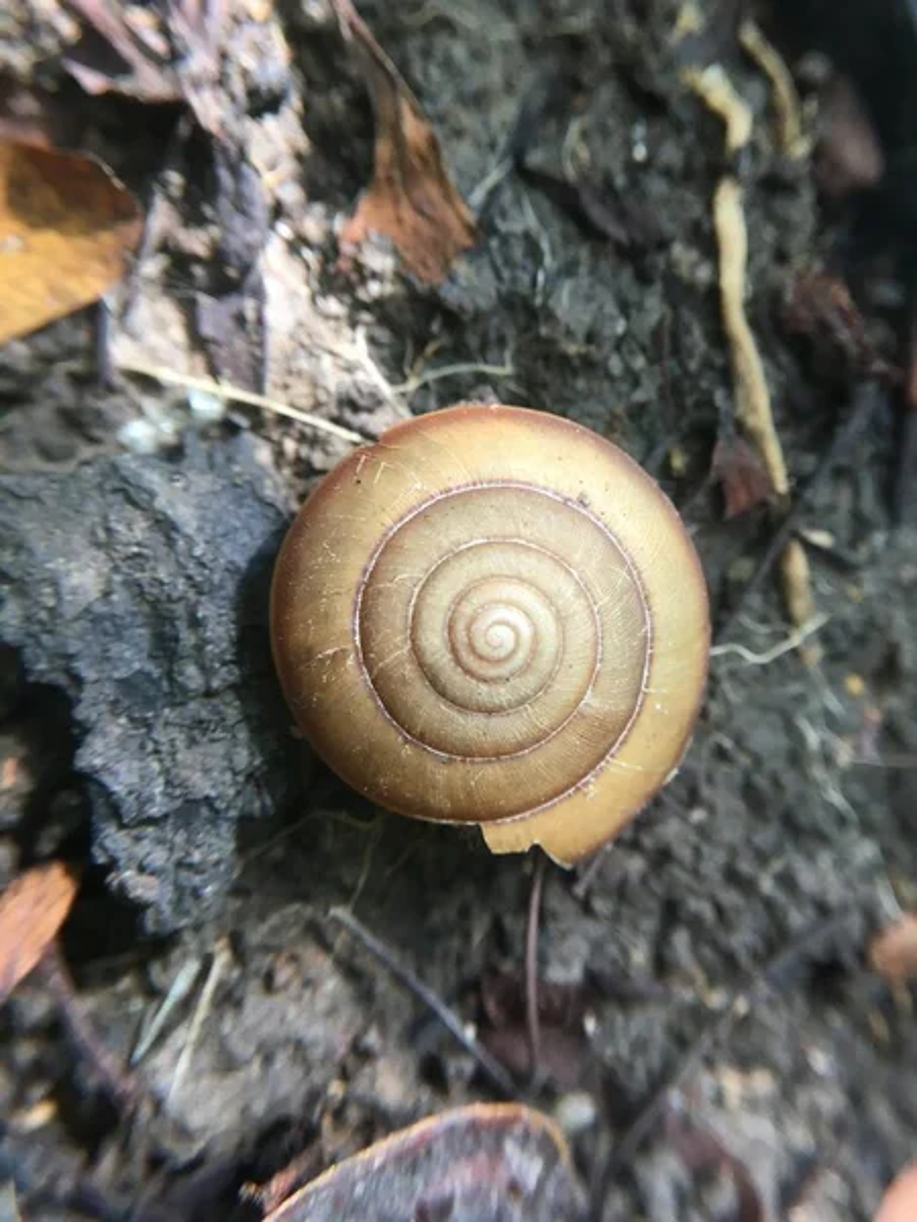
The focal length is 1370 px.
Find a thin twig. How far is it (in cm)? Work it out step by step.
Location: (718, 1031)
Opposite edges: (600, 1202), (848, 909)
Size in the image = sqrt((848 - 600)**2 + (1202 - 909)**2) = 384 px
Actual size ~ 1.8 cm
Depth = focal length * actual size / size in the image = 1370 * 1.8 / 384 = 6.4 cm
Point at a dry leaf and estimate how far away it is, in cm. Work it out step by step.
Location: (453, 1174)
Opposite edges: (265, 1218), (567, 1157)
Size in the image = sqrt((567 - 265)**2 + (1218 - 1157)**2) = 308 px
Actual size ~ 1.3 cm
Depth = focal length * actual size / size in the image = 1370 * 1.3 / 308 = 5.8 cm
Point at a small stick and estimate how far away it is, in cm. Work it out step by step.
Location: (742, 335)
Opposite edges: (722, 180), (779, 493)
Size in the image = sqrt((779 - 722)**2 + (493 - 180)**2) = 318 px
Actual size ~ 1.6 cm
Depth = focal length * actual size / size in the image = 1370 * 1.6 / 318 = 6.9 cm
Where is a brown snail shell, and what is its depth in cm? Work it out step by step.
Location: (496, 626)
Opposite edges: (341, 463), (646, 797)
Size in the image = sqrt((646 - 341)**2 + (797 - 463)**2) = 452 px
Actual size ~ 1.8 cm
Depth = focal length * actual size / size in the image = 1370 * 1.8 / 452 = 5.5 cm
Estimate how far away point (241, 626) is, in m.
0.058
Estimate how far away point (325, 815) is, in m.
0.063
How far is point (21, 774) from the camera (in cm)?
5.5
